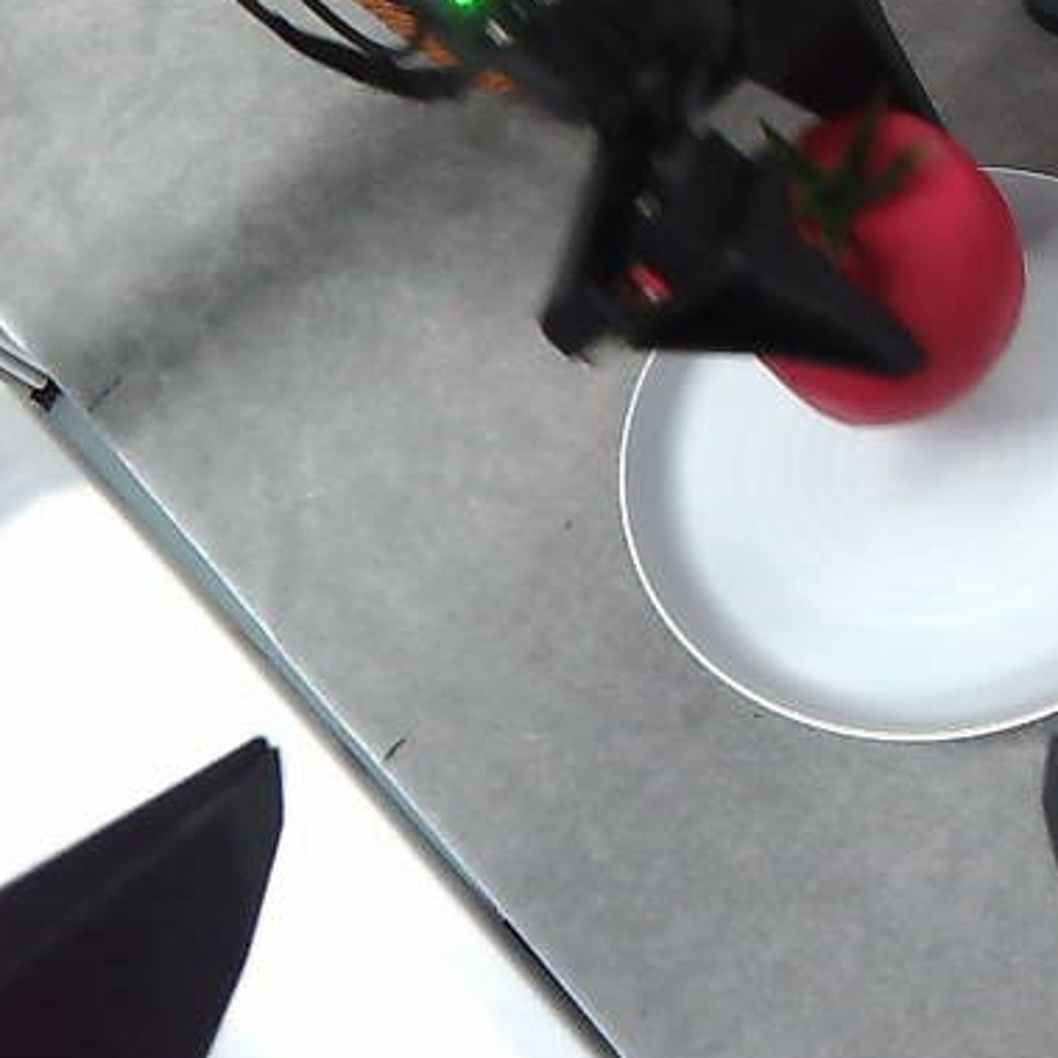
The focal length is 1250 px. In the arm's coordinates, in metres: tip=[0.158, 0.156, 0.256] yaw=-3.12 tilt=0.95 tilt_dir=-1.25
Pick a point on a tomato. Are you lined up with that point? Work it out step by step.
Tomato: at (922, 277)
Where the gripper would land, going straight down: (1017, 1031)
Error right in the image ≈ 0.012 m (as if seen from straight overhead; perspective puts the point's pixel left of the landing spot)
Error up in the image ≈ 0.163 m
Image right, in the arm's axes = (cos(yaw), sin(yaw)) = (cos(-3.12), sin(-3.12)) = (-1.000, -0.022)
Image up, in the arm's axes = (-sin(yaw), cos(yaw)) = (0.022, -1.000)
Move = error right * image right + error up * image up = 0.012 * (-1.000, -0.022) + 0.163 * (0.022, -1.000) = (-0.008, -0.163) m
New position = tip + move = (0.158, 0.156) + (-0.008, -0.163) = (0.150, -0.007) m
Length of the move = sqrt((-0.008)^2 + (-0.163)^2) = 0.163 m
Lined up (within 0.02 m)? 0.163 >= 0.02, so no
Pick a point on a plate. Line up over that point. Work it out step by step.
Plate: at (1009, 559)
Where the gripper would land, going straight down: (1017, 1031)
Error right in the image ≈ 0.016 m
Error up in the image ≈ 0.122 m
Image right, in the arm's axes = (cos(yaw), sin(yaw)) = (cos(-3.12), sin(-3.12)) = (-1.000, -0.022)
Image up, in the arm's axes = (-sin(yaw), cos(yaw)) = (0.022, -1.000)
Move = error right * image right + error up * image up = 0.016 * (-1.000, -0.022) + 0.122 * (0.022, -1.000) = (-0.013, -0.122) m
New position = tip + move = (0.158, 0.156) + (-0.013, -0.122) = (0.145, 0.034) m
Length of the move = sqrt((-0.013)^2 + (-0.122)^2) = 0.123 m
Lined up to begin with (within 0.02 m)? 0.123 >= 0.02, so no
